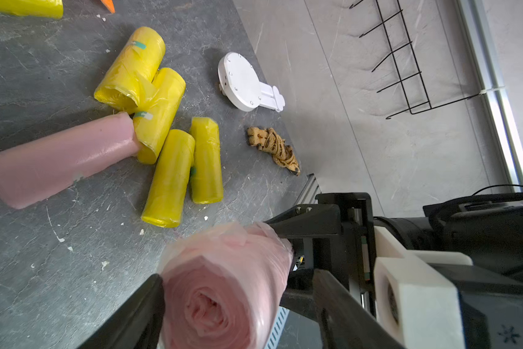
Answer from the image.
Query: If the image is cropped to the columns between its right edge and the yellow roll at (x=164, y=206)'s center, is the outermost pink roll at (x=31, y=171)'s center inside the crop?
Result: no
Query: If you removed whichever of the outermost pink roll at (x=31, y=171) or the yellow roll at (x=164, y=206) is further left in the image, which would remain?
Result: the yellow roll
